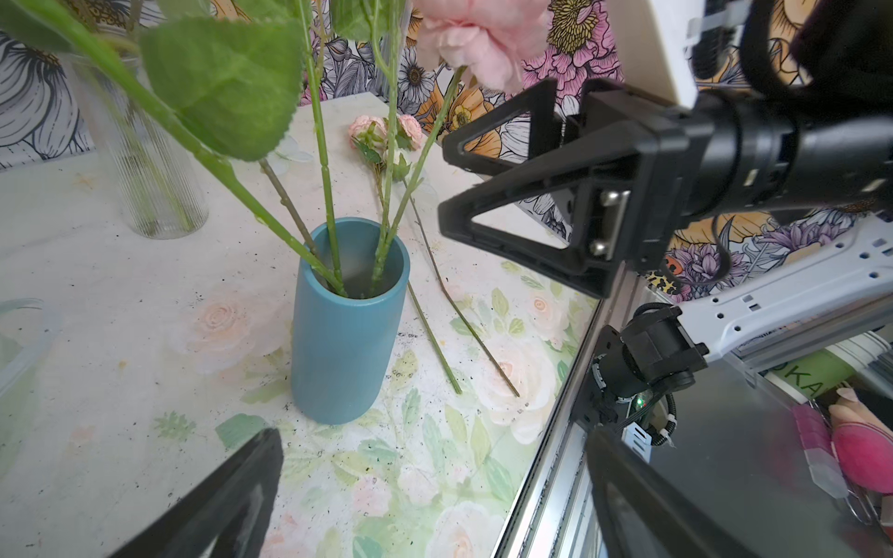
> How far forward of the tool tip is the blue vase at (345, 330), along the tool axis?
0.103 m forward.
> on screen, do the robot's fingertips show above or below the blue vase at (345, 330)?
Below.
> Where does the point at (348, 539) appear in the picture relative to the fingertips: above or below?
Below.
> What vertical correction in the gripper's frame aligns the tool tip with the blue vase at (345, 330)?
0.036 m down.
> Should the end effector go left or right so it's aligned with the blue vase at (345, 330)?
left
